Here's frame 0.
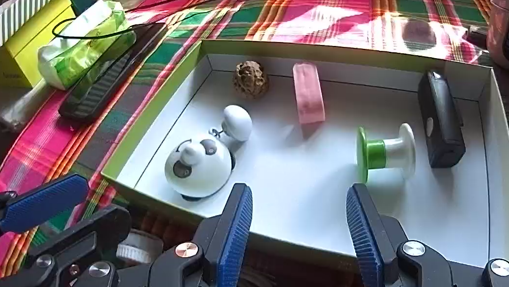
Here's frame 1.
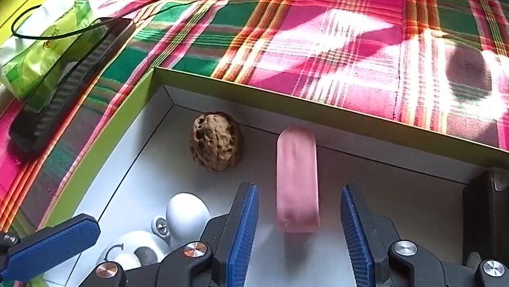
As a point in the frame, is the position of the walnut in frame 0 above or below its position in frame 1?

above

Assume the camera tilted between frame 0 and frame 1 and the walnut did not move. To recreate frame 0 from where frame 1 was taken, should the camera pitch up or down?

down

